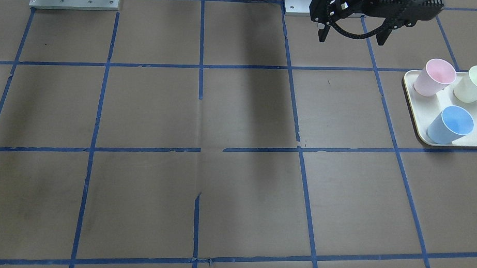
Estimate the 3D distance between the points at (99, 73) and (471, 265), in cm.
96.1
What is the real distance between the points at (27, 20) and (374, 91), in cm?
98.7
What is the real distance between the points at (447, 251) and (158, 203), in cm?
62.7
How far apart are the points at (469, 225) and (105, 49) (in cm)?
98.1
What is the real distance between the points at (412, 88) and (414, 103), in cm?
4.4
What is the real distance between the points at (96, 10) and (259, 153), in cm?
62.8
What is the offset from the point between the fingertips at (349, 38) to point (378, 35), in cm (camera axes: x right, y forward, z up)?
4.4, -0.3, 0.4
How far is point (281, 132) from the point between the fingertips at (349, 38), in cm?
37.4
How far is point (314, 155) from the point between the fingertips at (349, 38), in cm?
38.1
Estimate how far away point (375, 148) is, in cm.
87.3
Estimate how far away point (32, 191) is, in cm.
78.8
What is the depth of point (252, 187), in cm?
81.2
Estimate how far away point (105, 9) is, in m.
1.05
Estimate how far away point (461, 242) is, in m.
0.78
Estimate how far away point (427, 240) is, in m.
0.77
